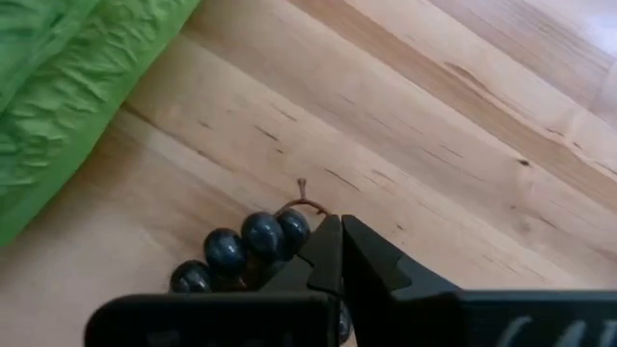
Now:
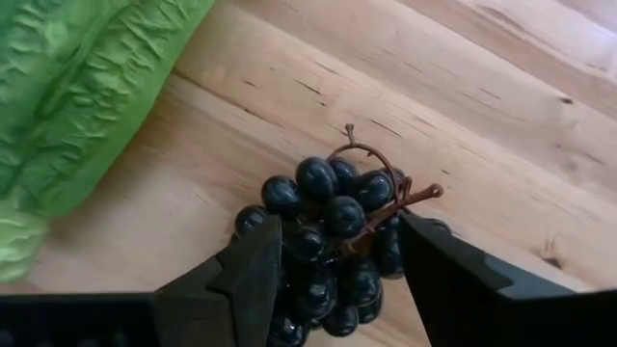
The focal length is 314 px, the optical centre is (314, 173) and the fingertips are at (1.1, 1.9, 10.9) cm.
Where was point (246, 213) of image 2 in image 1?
[183, 270]
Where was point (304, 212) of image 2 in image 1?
[246, 268]
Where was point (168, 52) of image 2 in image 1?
[113, 94]
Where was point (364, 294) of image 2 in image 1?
out of view
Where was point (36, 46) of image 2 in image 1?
out of view
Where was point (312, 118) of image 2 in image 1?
[268, 165]
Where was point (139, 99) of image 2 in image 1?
[75, 143]
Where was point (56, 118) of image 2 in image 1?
out of view
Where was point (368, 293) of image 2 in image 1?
out of view
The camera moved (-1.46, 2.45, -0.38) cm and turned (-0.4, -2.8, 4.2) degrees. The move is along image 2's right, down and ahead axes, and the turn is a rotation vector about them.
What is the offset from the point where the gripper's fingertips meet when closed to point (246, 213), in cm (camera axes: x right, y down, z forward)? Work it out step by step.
Match in image 1: (183, 270)
Lens distortion: small
Without the rotation = (183, 270) rotated by (0.4, 2.8, -4.2) degrees = (208, 274)
Shift in y = 274 - 213 = 61 px
Pixels from centre = 274 - 173 = 101 px
Depth = (focal length * move down - pixels from centre * move ahead) / shift = (314 * 2.45 - 101 * (-0.38)) / 61 = (769.3 - (-38.38)) / 61 = 807.68 / 61 = 13.2 cm
Right of the camera = (x - centre x) * depth / focal length = (246 - 314) * 13.2 / 314 = -2.9 cm
Down from the camera = (y - centre y) * depth / focal length = (213 - 173) * 13.2 / 314 = 1.7 cm
Offset = (right, down, depth) - fingertips = (-2.9, 1.7, 13.2) - (1.1, 1.9, 10.9) = (-4.0, -0.2, 2.3) cm
Is that point where the fingertips would close? no
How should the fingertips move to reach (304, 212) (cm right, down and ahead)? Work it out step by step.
Match in image 1: (246, 268)
Lens distortion: small
Without the rotation = (246, 268) rotated by (0.4, 2.8, -4.2) degrees = (269, 269)
Shift in y = 269 - 212 = 57 px
Pixels from centre = 269 - 173 = 96 px
Depth = (focal length * move down - pixels from centre * move ahead) / shift = (314 * 2.45 - 96 * (-0.38)) / 57 = (769.3 - (-36.48)) / 57 = 805.78 / 57 = 14.1 cm
Right of the camera = (x - centre x) * depth / focal length = (304 - 314) * 14.1 / 314 = -0.4 cm
Down from the camera = (y - centre y) * depth / focal length = (212 - 173) * 14.1 / 314 = 1.8 cm
Offset = (right, down, depth) - fingertips = (-0.4, 1.8, 14.1) - (1.1, 1.9, 10.9) = (-1.5, -0.1, 3.2) cm
Is that point where the fingertips would close? no
